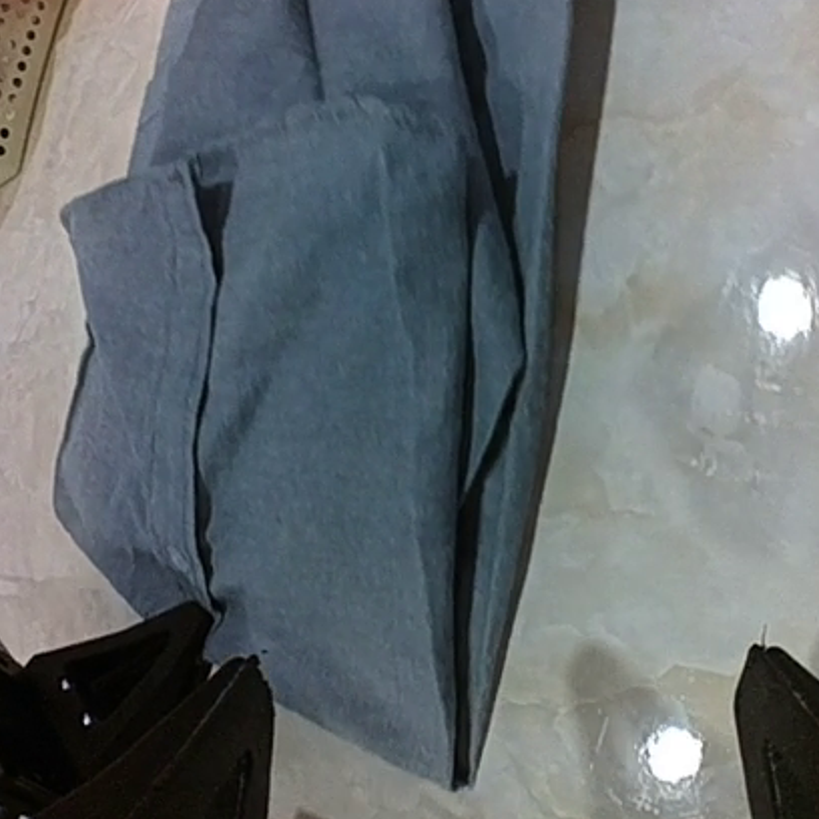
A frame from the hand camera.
Straight-line range from the fingertips to the grey cloth near (x=304, y=452): 12.7 cm.
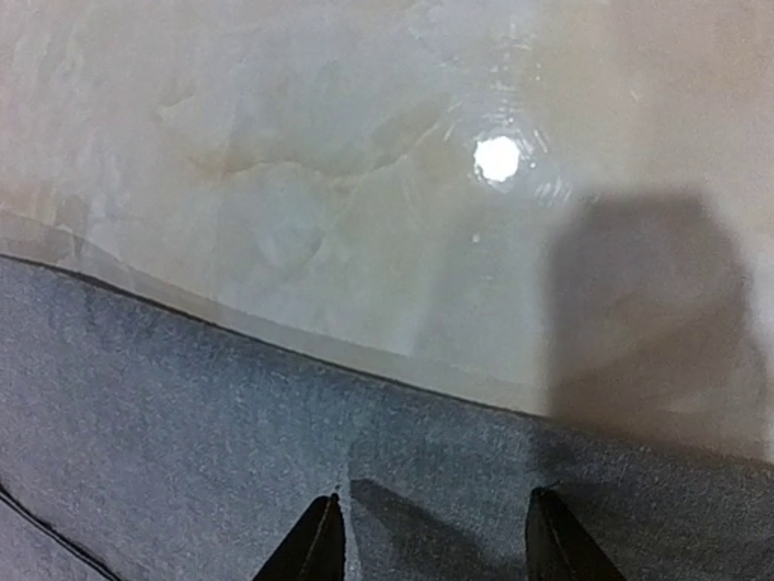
Straight-line range from the fingertips to the grey cloth near (x=166, y=441): 7.2 cm.
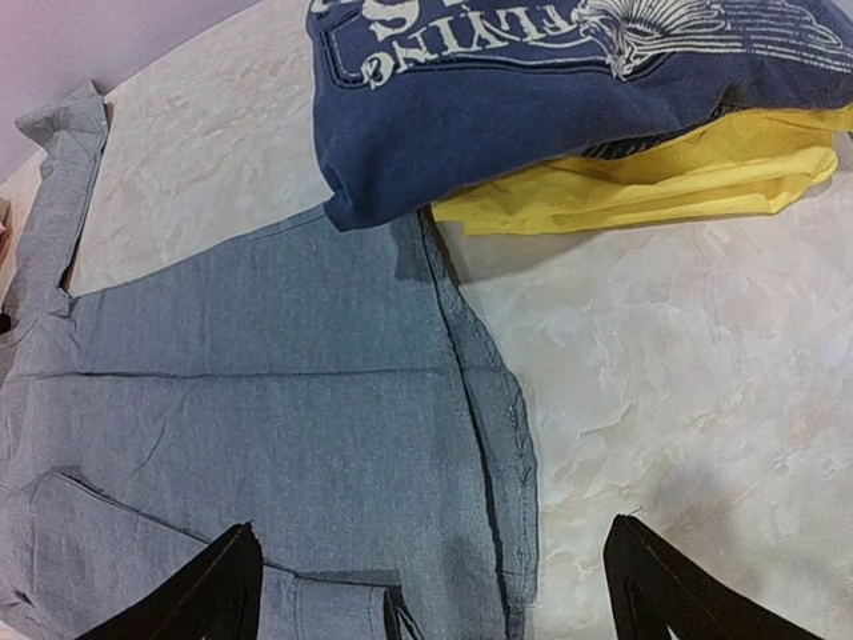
Straight-line range from the fingertips to the grey cloth near (x=300, y=380): 15.4 cm.
